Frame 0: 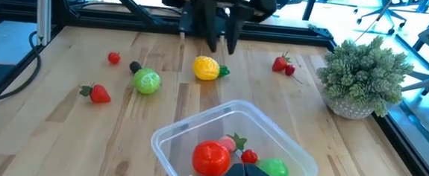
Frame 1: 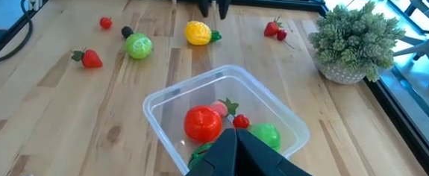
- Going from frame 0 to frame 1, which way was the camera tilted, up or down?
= down
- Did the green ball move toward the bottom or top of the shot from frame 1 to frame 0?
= bottom
